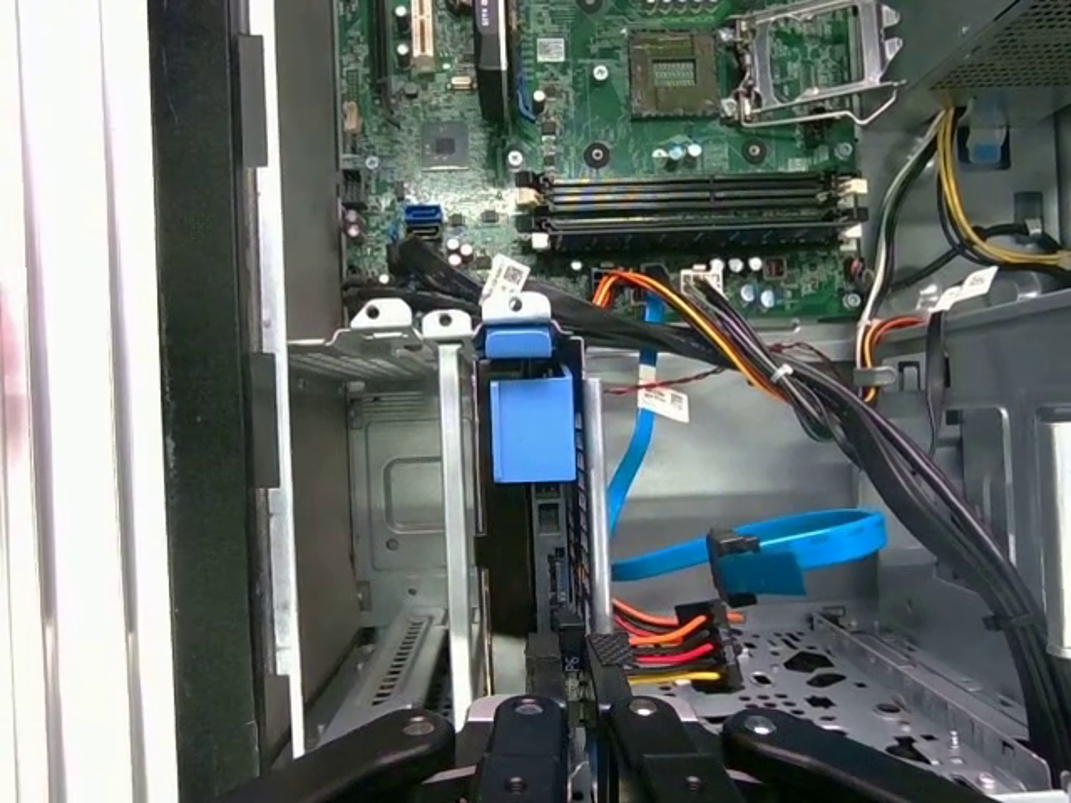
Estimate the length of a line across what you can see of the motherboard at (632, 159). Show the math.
Actual span ≈ 24.4 cm
Opposite edges: (342, 159), (854, 159)
Span in pixels = 854 - 342 = 512 px
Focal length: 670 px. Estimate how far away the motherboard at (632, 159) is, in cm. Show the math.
Depth = focal length * actual span / span in pixels = 670 * 24.4 / 512 = 31.9 cm
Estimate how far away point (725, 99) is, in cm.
31.5
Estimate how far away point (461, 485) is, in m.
0.171
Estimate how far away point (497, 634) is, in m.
0.174
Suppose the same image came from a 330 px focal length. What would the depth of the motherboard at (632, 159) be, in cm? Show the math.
Depth = focal length * actual span / span in pixels = 330 * 24.4 / 512 = 15.7 cm
